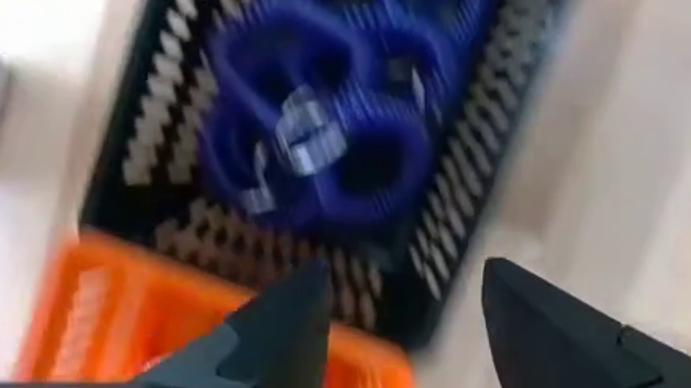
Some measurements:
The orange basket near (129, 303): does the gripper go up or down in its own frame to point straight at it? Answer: Down
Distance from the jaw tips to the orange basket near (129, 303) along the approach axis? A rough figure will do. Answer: ~3 in
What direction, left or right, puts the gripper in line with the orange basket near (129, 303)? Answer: Left
